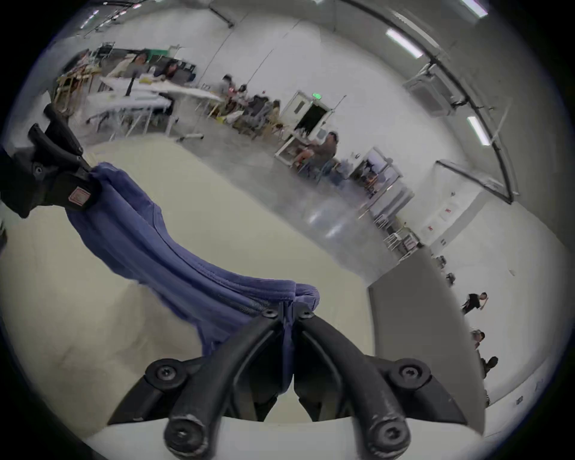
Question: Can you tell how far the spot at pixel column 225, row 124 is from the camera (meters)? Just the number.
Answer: 3.685

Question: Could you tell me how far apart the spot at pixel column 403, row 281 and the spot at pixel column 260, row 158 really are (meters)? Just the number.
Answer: 3.179

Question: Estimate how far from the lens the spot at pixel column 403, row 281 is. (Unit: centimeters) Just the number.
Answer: 84.5

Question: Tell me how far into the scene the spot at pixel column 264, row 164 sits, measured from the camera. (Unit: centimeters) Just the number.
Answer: 308.8

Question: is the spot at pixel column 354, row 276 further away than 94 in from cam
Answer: no

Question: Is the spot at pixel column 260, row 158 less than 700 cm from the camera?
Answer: yes

